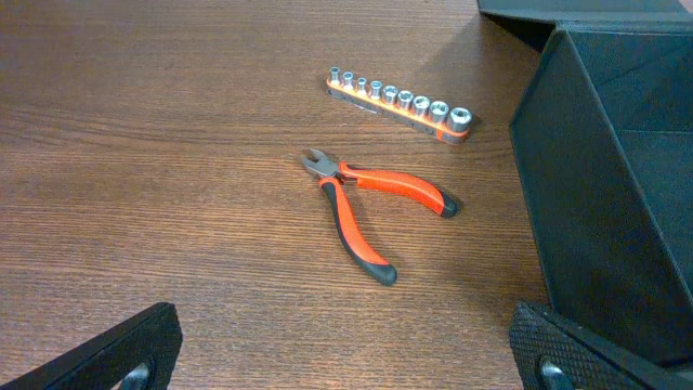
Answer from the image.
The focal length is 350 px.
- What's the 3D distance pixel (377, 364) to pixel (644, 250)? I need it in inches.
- My estimate is 5.1 in.
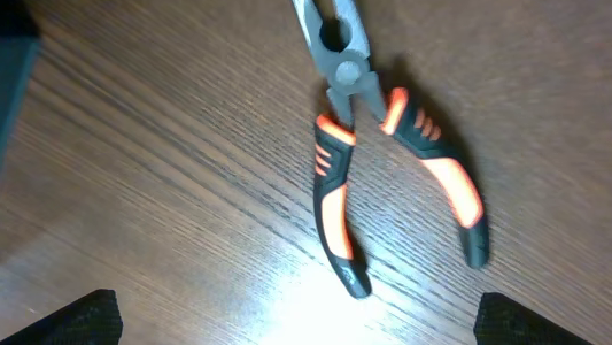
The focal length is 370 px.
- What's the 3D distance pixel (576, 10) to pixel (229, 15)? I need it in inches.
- My estimate is 5.3 in.
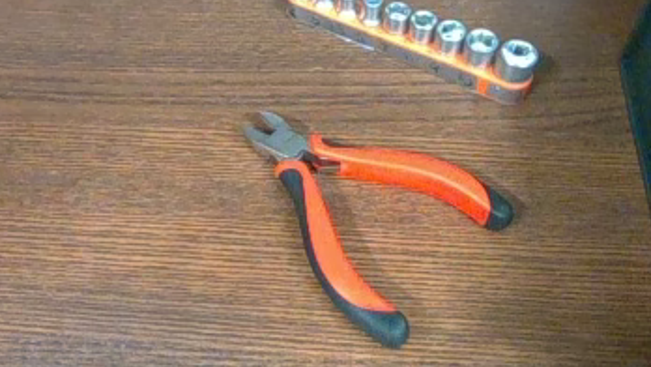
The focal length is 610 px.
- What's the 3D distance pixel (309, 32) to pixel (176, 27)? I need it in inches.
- My estimate is 2.5 in.
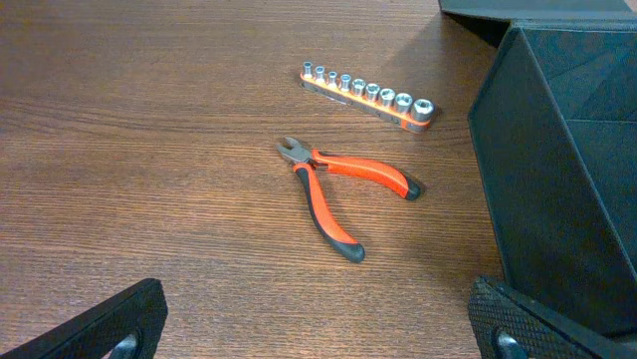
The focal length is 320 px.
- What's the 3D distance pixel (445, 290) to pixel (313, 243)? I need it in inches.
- My estimate is 3.4 in.
